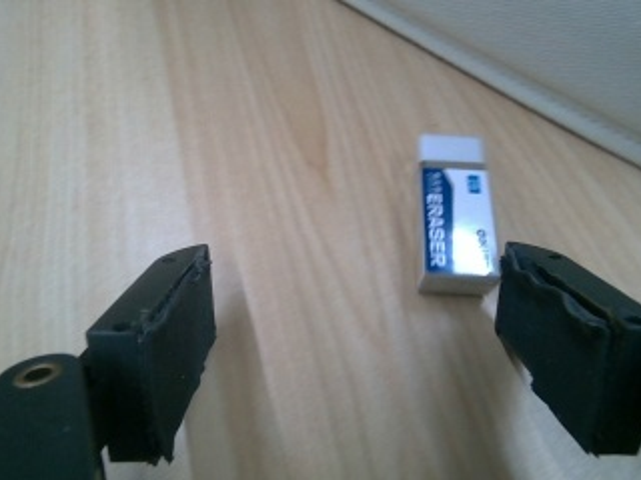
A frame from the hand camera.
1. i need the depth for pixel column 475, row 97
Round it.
Depth: 14 centimeters.
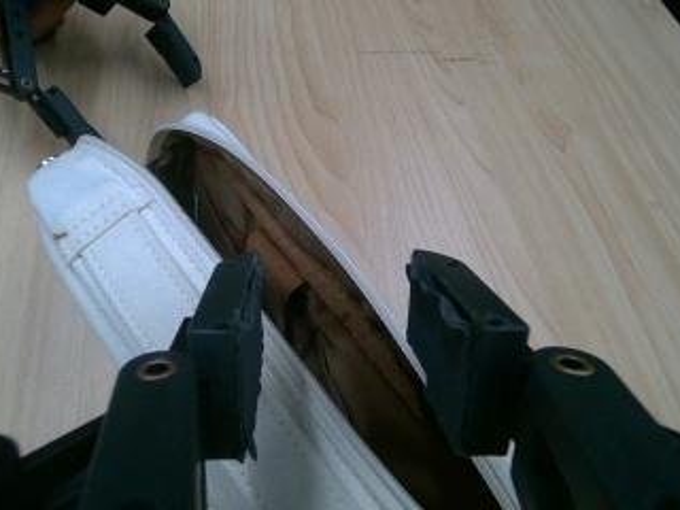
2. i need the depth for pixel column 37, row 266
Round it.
Depth: 22 centimeters.
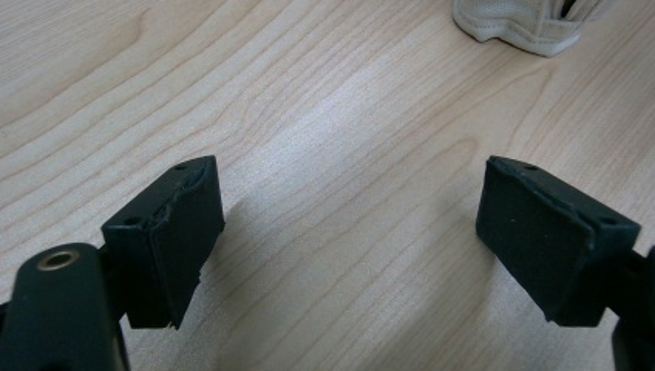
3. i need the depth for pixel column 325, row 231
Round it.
Depth: 10 centimeters.
